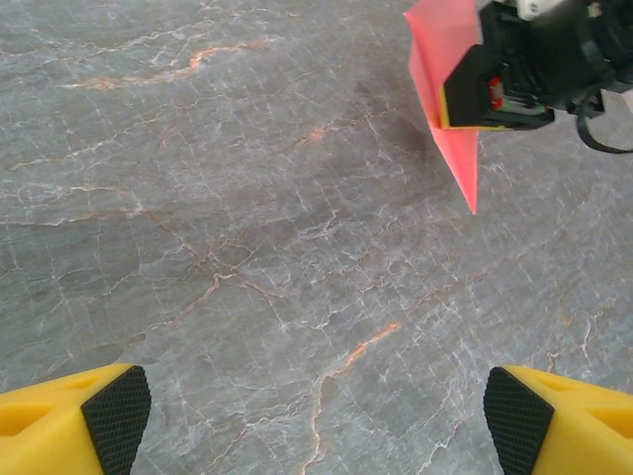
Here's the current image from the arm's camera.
For this image, determine the depth of pixel (28, 410). Give it in inches.

2.8 inches

For this image, determine the depth of pixel (352, 431). Give it in inches.

9.7 inches

For this image, determine the depth of pixel (521, 69). Give it in inches.

9.5 inches

For this image, determine the depth of pixel (72, 299). Give it in inches.

8.5 inches

For this image, determine the depth of pixel (521, 149). Give it in inches.

17.3 inches

